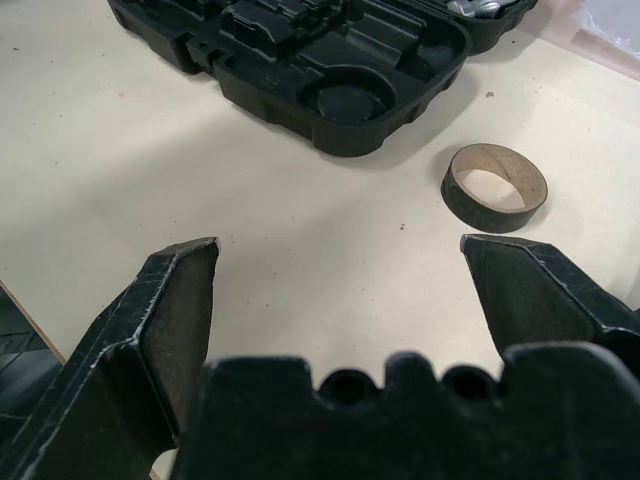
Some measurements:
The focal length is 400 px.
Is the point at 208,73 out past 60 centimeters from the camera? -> No
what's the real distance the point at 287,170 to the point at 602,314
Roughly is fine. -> approx 18 centimeters
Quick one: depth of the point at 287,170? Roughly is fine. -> I'd estimate 22 centimeters.
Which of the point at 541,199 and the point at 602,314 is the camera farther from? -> The point at 541,199.
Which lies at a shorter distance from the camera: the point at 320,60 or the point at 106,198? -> Looks like the point at 106,198.
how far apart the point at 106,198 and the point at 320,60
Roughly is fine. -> Around 15 centimeters.
